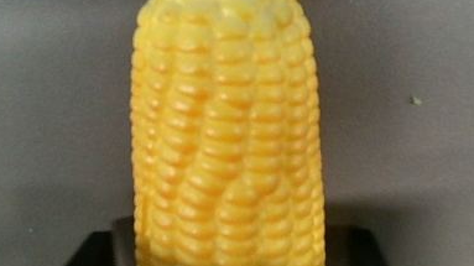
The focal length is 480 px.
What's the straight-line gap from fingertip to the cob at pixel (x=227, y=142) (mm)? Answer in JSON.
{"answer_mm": 74}
